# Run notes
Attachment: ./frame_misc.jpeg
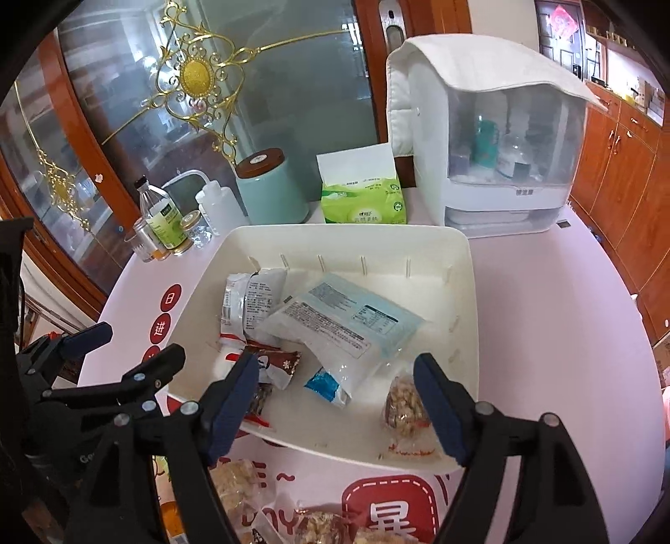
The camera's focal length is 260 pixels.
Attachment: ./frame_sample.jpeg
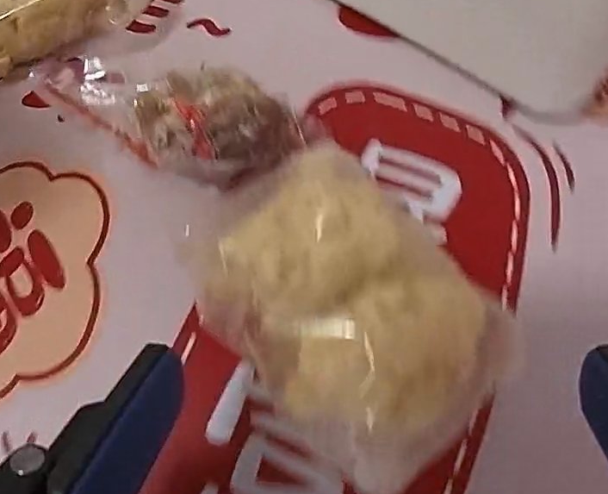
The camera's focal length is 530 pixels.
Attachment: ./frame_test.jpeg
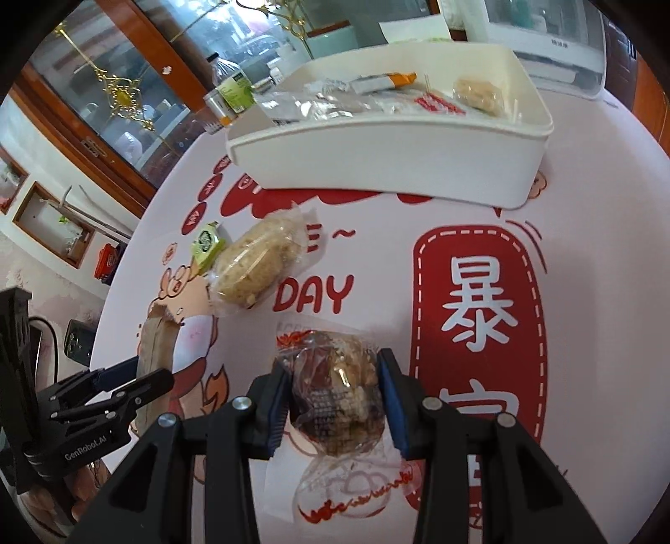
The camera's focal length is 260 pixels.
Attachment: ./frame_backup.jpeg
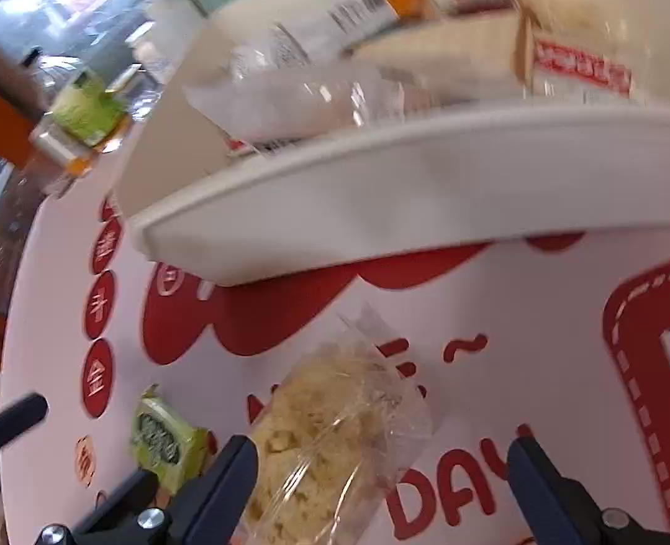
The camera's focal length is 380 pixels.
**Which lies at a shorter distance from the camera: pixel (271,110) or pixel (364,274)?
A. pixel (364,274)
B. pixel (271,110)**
B

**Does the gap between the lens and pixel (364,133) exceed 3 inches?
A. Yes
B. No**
A

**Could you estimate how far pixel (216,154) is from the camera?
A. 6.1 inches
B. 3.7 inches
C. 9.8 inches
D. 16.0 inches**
C

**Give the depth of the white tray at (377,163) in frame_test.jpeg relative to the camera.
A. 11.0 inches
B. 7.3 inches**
B

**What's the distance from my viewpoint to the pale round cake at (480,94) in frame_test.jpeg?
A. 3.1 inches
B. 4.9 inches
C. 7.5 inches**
C

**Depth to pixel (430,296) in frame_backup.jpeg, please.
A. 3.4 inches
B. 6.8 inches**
B

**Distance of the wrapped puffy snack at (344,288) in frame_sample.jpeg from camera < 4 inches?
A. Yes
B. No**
B

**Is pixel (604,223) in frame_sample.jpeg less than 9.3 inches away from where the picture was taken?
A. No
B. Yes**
B

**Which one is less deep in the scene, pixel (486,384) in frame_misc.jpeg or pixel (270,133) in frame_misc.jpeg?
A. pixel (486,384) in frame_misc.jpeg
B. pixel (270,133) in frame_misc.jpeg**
A

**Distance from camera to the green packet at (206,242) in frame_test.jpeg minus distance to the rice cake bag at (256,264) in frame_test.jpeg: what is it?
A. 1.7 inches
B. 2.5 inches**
B

